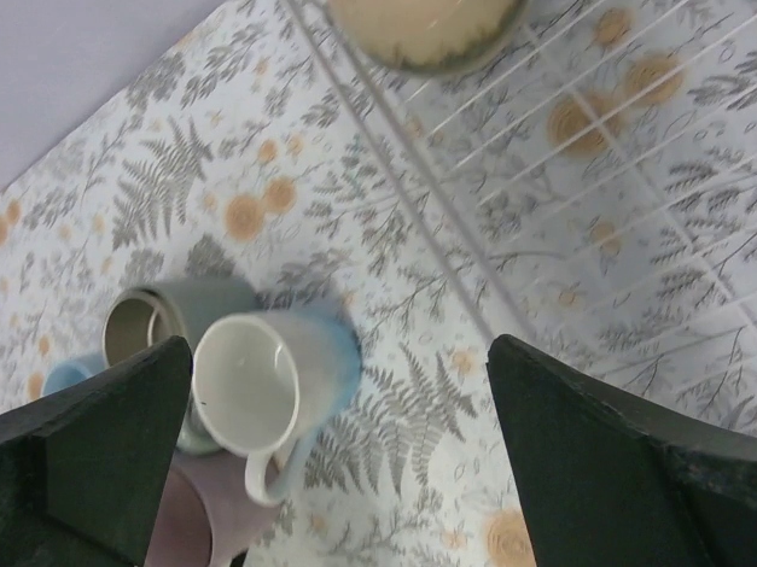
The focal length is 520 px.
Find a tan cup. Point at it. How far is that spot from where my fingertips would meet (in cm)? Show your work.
Where the fingertips would meet: at (338, 347), depth ≈ 14.9 cm
Tan cup: at (425, 22), depth ≈ 22.7 cm
Ahead = object depth - fingertip depth = 22.7 - 14.9 = 7.8 cm
Right of the fingertips ≈ 3.7 cm
Down from the fingertips ≈ -13.3 cm
Total distance = √(ahead² + right² + down²) = √(7.8² + 3.7² + (-13.3)²) = 15.9 cm
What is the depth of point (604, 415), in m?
0.086
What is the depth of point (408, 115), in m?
0.361
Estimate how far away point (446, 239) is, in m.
0.350
